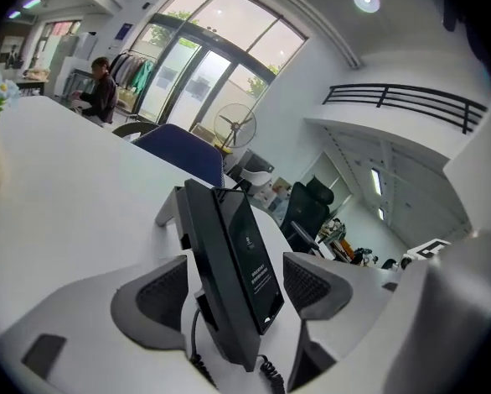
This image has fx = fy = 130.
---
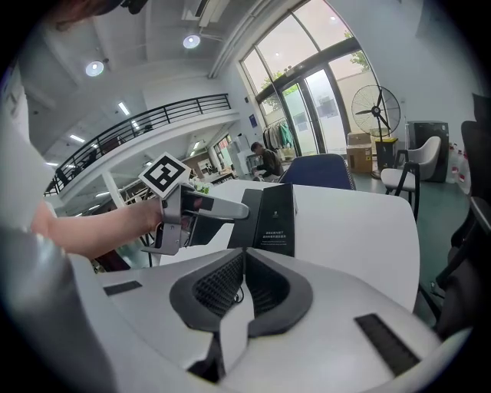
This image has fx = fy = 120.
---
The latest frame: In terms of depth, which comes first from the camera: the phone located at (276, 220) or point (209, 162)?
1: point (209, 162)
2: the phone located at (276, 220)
2
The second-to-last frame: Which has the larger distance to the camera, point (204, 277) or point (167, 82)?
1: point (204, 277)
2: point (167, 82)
2
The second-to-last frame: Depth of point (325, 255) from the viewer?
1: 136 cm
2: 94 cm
1
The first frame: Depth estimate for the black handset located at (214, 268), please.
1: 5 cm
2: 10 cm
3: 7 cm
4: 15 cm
2
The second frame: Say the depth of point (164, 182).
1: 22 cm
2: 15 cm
2
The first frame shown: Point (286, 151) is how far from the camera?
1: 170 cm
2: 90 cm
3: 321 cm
3
